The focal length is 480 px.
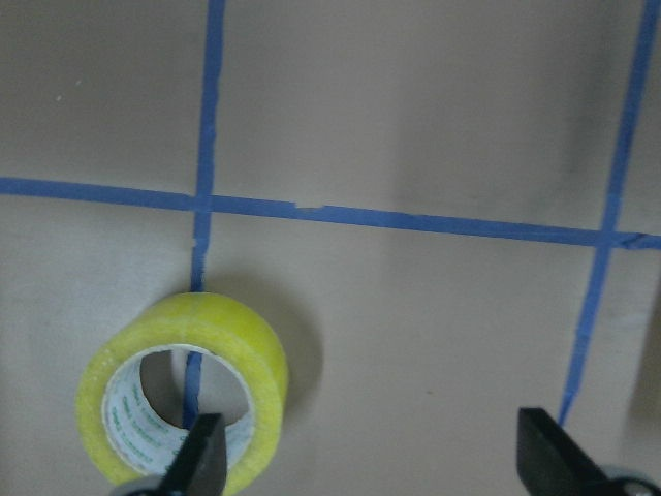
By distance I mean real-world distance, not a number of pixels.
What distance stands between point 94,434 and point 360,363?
156 millimetres

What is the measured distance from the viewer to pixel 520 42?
270 millimetres

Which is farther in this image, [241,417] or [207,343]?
[241,417]

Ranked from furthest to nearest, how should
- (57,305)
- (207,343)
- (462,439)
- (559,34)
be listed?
(462,439) → (57,305) → (559,34) → (207,343)

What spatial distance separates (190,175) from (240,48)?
0.077 m

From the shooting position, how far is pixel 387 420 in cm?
31.1

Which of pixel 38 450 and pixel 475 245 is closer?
pixel 475 245

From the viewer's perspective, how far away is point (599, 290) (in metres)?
0.298

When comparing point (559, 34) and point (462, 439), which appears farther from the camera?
point (462, 439)

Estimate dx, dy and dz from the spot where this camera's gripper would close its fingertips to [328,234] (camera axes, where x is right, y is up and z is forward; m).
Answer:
(-0.014, 0.067, 0.128)

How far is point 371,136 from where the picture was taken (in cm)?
27.8

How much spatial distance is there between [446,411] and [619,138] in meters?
0.197

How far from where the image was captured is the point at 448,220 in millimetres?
288

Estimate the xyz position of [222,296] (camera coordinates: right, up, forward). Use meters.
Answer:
(-0.067, -0.028, 0.294)

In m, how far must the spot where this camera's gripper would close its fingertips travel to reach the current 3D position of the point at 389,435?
0.168

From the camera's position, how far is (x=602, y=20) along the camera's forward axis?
0.268m

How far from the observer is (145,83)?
27.0 cm

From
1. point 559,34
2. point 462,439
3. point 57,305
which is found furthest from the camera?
point 462,439

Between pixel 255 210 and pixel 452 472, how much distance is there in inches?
8.50

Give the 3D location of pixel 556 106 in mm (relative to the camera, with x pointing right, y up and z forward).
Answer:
(130, 83, 276)

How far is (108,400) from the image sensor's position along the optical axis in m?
0.258

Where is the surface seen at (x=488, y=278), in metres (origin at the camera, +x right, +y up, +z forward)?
(0.096, -0.018, 0.295)

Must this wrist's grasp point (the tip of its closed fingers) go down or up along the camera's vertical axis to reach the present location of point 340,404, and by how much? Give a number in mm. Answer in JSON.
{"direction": "down", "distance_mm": 42}

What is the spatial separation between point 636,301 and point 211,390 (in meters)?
0.274

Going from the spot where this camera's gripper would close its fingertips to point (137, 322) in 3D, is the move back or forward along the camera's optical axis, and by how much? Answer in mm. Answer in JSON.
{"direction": "forward", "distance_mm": 92}

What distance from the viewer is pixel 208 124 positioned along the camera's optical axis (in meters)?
0.275

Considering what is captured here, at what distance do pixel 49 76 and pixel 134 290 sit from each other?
13.1 cm
